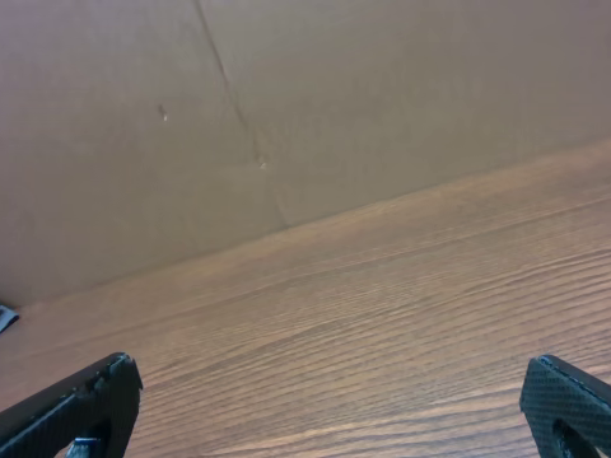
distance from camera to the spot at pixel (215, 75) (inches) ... 21.6
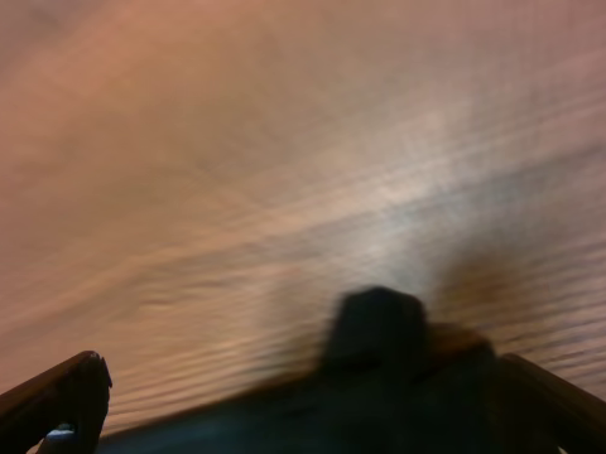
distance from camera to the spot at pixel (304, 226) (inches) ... 6.8
